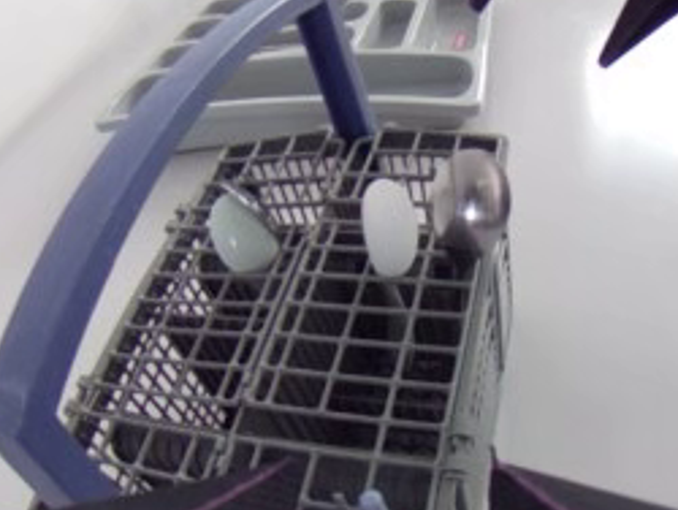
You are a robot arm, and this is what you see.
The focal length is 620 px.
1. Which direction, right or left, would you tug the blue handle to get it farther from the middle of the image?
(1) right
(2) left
2
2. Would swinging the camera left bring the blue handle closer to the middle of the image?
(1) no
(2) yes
2
